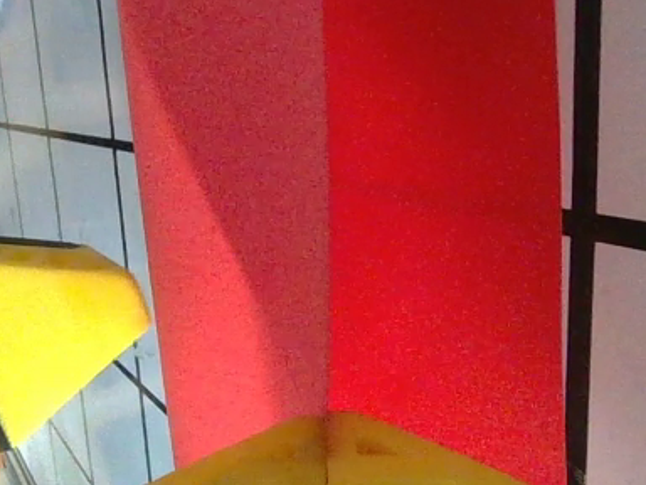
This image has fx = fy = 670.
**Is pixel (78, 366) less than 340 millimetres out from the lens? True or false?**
true

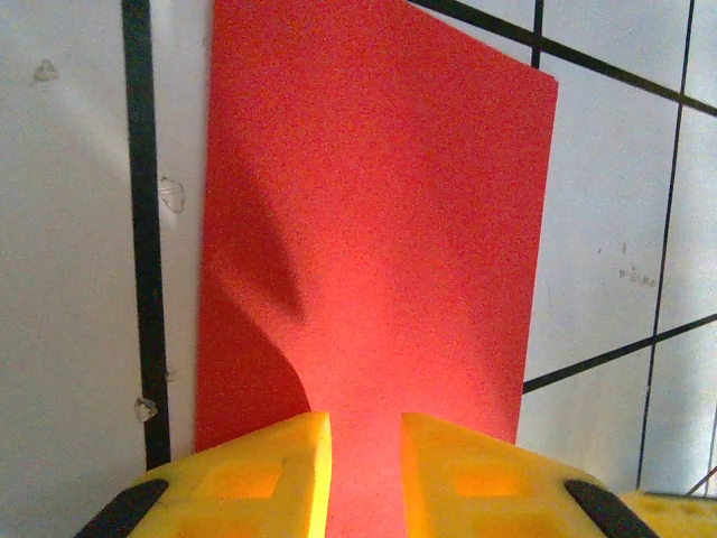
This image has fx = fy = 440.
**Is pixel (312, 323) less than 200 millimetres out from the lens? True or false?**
true

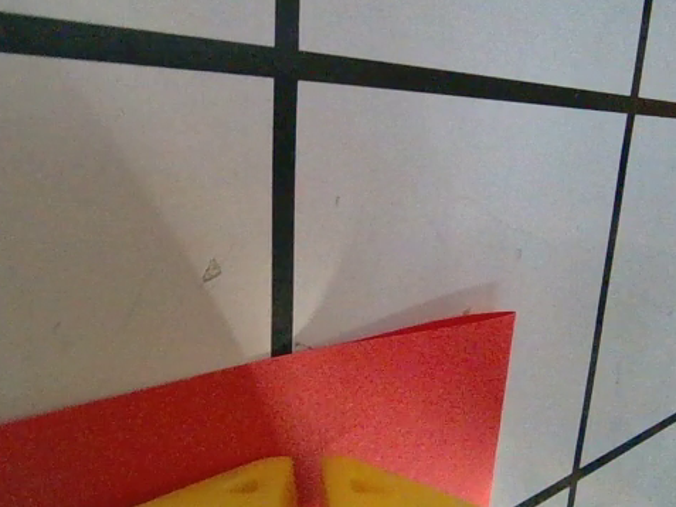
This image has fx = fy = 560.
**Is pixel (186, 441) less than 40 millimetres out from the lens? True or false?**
false

